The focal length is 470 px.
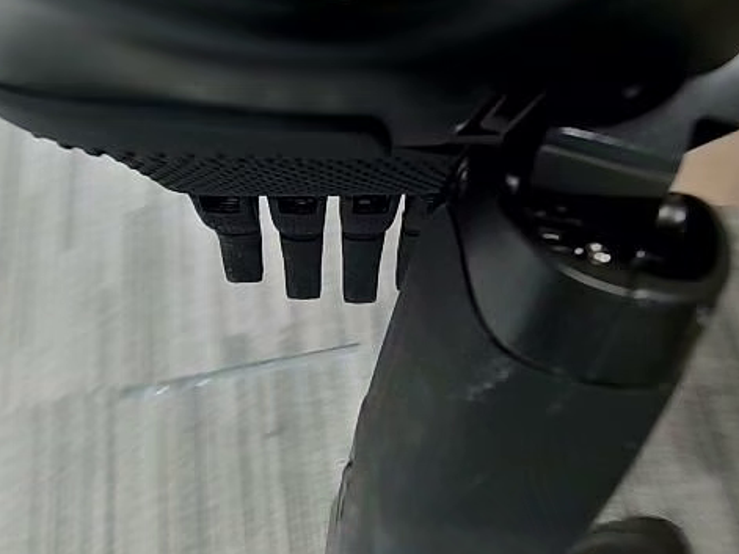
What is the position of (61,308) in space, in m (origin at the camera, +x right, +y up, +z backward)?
(-0.359, -0.036, -0.538)

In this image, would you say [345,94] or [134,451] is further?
[134,451]

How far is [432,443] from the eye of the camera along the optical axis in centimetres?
6.4

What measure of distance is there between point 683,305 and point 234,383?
49.0 cm

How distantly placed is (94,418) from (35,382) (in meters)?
0.086

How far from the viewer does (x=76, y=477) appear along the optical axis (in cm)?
47.4

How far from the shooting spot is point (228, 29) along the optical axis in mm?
47

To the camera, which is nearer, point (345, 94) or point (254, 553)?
point (345, 94)

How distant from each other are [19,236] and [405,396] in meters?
0.670

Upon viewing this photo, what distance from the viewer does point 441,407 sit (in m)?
0.061

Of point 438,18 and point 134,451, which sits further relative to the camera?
point 134,451

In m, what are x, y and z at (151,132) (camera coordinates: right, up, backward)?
(-0.028, 0.018, -0.059)

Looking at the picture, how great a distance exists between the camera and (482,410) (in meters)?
0.057

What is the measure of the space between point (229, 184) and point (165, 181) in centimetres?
1.1

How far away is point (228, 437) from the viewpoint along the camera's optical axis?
0.479m

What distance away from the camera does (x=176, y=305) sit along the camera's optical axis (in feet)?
1.721

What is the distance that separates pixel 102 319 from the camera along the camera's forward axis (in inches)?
20.86

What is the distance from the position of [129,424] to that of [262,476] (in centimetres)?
15.5

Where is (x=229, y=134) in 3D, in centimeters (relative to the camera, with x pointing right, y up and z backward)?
(-1.8, 1.8, -5.9)

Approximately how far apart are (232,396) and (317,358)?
9.9 cm

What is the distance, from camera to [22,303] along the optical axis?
1.779 feet
